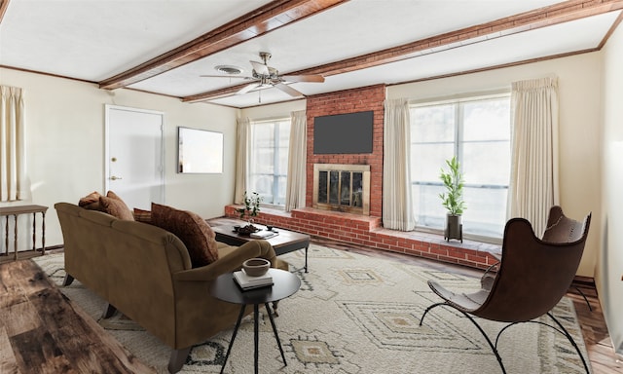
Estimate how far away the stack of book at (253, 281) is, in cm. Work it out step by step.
Edge pixels: (233, 279), (273, 284)
True size ≈ 22.2 cm
Size in the image = √((273 - 233)² + (284 - 279)²) = 40 px
Focal length ≈ 330 px
Depth = focal length · true size / size in the image = 330 · 22.2 / 40 = 183.2 cm
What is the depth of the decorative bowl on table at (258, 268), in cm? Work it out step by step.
Edge pixels: (242, 266), (270, 266)
True size ≈ 15.9 cm
Size in the image = 270 - 242 = 28 px
Depth = focal length · true size / size in the image = 330 · 15.9 / 28 = 187.4 cm
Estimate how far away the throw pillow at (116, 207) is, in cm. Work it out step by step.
Edge pixels: (107, 192), (134, 220)
True size ≈ 33.3 cm
Size in the image = √((134 - 107)² + (220 - 192)²) = 39 px
Depth = focal length · true size / size in the image = 330 · 33.3 / 39 = 281.8 cm
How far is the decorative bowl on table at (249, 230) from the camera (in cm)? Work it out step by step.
Edge pixels: (235, 231), (258, 228)
True size ≈ 26.1 cm
Size in the image = √((258 - 235)² + (231 - 228)²) = 23 px
Depth = focal length · true size / size in the image = 330 · 26.1 / 23 = 374.5 cm
